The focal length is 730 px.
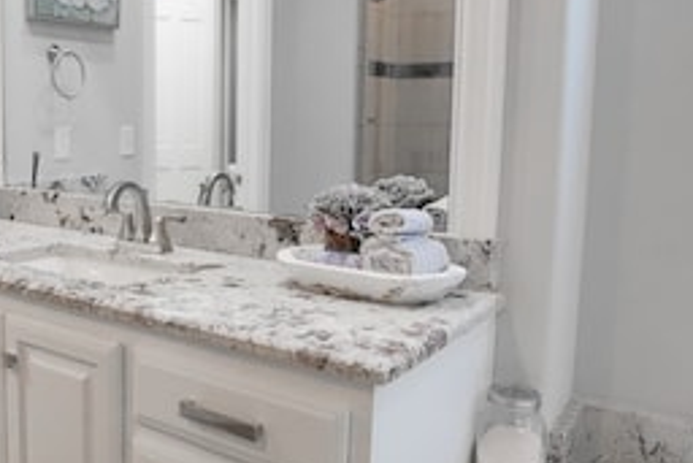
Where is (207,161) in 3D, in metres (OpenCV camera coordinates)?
(-0.38, -0.19, 1.94)

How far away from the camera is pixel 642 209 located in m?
1.60

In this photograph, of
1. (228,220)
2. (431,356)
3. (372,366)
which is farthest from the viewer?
(228,220)

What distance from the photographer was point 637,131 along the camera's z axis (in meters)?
1.58

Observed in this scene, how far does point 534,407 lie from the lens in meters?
1.48

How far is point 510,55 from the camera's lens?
146cm

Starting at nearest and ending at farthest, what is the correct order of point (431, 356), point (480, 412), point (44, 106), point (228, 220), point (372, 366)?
point (372, 366)
point (431, 356)
point (480, 412)
point (228, 220)
point (44, 106)

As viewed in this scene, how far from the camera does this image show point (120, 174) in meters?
2.09

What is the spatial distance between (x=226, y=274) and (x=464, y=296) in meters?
0.49

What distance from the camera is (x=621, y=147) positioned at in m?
1.60

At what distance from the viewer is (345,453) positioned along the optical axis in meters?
1.09

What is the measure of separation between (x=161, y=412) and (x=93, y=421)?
19cm

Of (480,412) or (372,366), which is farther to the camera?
(480,412)

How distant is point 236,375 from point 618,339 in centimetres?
83

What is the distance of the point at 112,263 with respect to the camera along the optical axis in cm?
181

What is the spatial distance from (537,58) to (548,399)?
63 centimetres

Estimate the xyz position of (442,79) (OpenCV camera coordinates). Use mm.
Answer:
(173, -310, 1568)

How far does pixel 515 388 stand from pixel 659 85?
2.05 ft

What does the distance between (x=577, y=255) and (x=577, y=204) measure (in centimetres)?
11

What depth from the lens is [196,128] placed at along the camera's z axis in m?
1.97

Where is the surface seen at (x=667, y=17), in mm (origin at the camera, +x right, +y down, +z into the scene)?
(556, -401, 1538)

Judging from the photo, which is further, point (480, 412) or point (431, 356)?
point (480, 412)

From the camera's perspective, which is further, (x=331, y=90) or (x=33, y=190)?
(x=33, y=190)
